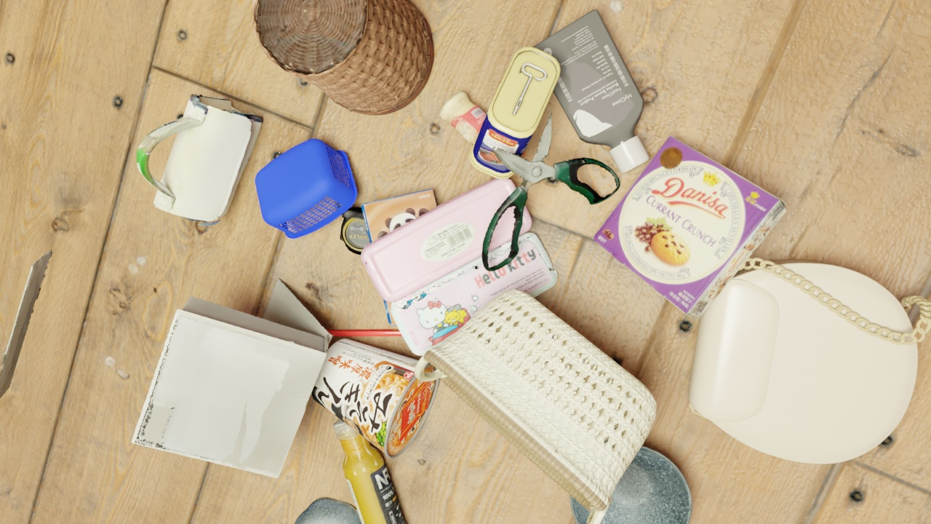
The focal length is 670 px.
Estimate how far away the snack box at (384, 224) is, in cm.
81.2
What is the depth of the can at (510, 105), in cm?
72.6
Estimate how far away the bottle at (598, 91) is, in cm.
75.5
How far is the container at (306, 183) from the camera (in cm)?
81.9
